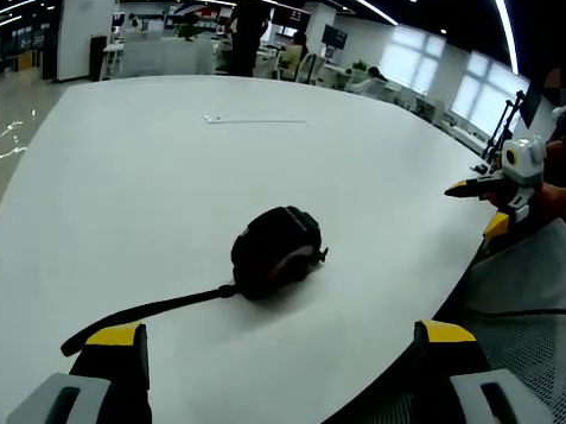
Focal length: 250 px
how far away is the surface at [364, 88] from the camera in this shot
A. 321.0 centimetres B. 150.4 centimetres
A
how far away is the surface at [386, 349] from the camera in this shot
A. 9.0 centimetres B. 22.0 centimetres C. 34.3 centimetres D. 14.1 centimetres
B
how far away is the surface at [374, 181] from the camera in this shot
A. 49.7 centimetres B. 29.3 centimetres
A
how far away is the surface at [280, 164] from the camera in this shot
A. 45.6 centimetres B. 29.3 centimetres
A
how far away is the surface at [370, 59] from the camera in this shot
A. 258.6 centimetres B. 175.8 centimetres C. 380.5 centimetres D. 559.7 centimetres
D
